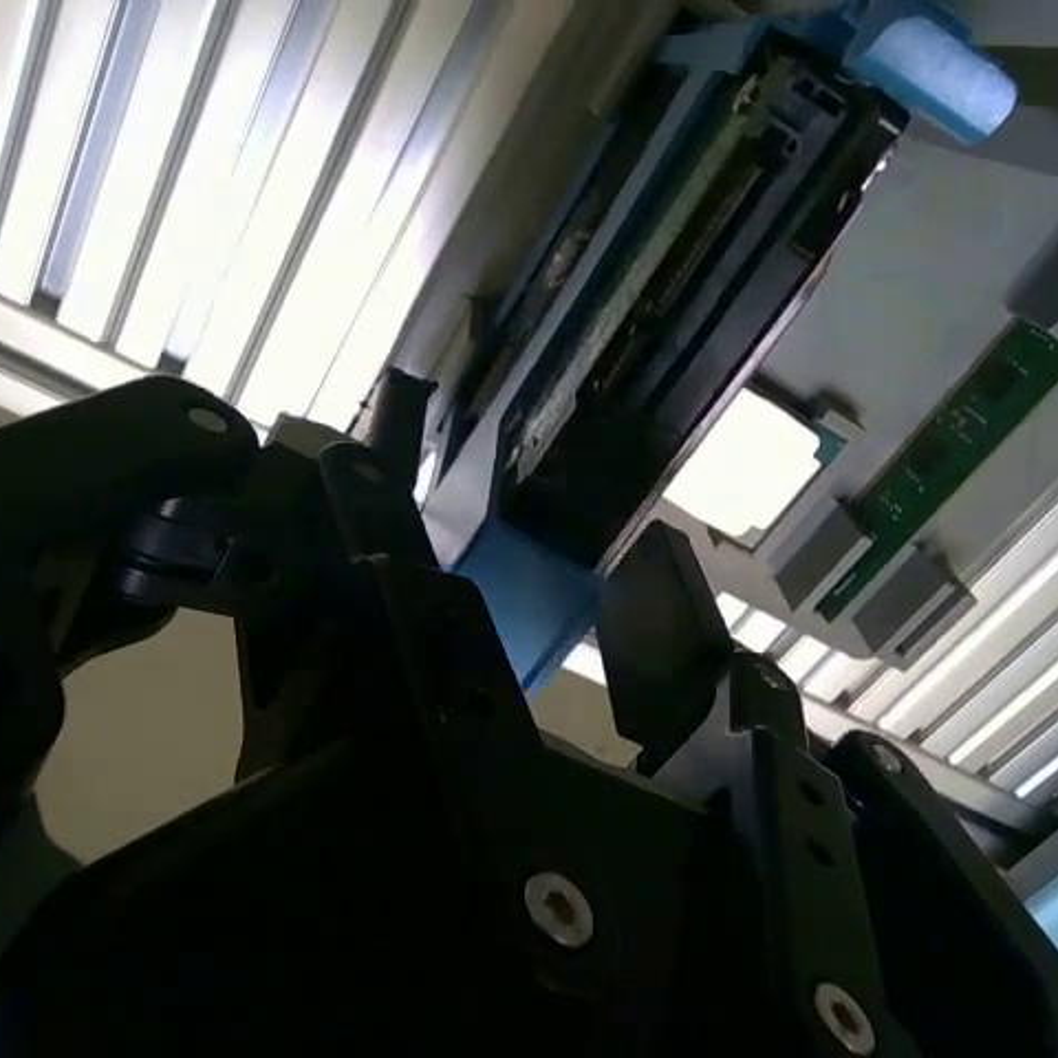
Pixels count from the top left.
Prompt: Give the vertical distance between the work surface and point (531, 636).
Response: Relative to the work surface, the height of point (531, 636) is 15.9cm.

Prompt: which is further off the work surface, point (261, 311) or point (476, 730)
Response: Of point (261, 311) and point (476, 730), point (476, 730) is higher.

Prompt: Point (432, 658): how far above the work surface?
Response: Point (432, 658) is 19.8cm above the work surface.

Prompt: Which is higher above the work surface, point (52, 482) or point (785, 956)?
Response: Of point (52, 482) and point (785, 956), point (785, 956) is higher.

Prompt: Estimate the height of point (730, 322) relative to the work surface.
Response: Measured up from the work surface, point (730, 322) is at 15.2cm.

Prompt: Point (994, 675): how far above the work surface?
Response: Measured up from the work surface, point (994, 675) is at 0.0cm.

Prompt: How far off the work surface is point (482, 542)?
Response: Measured up from the work surface, point (482, 542) is at 15.6cm.

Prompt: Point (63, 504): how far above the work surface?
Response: Measured up from the work surface, point (63, 504) is at 19.1cm.

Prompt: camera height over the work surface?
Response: The lens's height over the work surface is 26.0cm.

